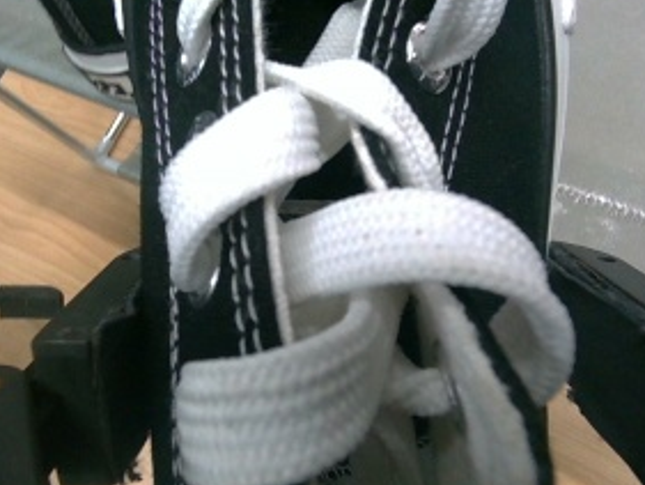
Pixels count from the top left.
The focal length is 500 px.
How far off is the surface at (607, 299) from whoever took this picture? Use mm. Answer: Its depth is about 76 millimetres.
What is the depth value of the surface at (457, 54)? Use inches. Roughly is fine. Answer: Roughly 3 inches from the viewpoint.
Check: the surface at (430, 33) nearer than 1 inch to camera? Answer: Nope
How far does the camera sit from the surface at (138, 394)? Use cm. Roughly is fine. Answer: Roughly 7 centimetres from the viewpoint.
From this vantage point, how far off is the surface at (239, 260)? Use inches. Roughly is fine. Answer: About 2 inches.
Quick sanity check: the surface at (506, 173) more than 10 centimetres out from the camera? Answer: Nope
